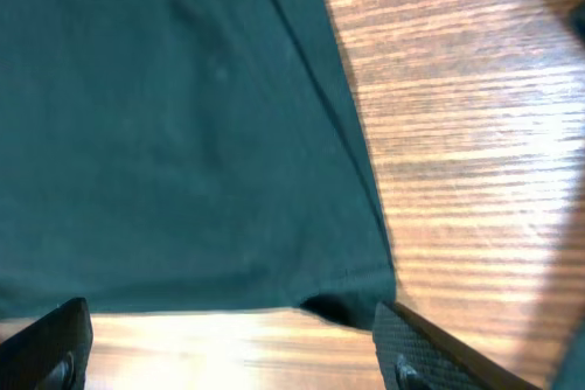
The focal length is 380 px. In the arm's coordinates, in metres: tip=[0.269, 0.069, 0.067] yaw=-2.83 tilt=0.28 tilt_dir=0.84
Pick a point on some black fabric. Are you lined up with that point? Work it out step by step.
Black fabric: at (120, 166)
Going straight down, the gripper lands at: (287, 162)
Offset right in the image ≈ -0.082 m
Offset up in the image ≈ -0.016 m
Image right, in the arm's axes = (cos(yaw), sin(yaw)) = (cos(-2.83), sin(-2.83)) = (-0.952, -0.307)
Image up, in the arm's axes = (-sin(yaw), cos(yaw)) = (0.307, -0.952)
Move = offset right * image right + offset up * image up = -0.082 * (-0.952, -0.307) + (-0.016) * (0.307, -0.952) = (0.073, 0.040) m
Goal = tip + move = (0.269, 0.069) + (0.073, 0.040) = (0.342, 0.109) m
Distance to move = sqrt(0.073^2 + 0.040^2) = 0.083 m
Lined up (within 0.02 m)? 0.083 >= 0.02, so no
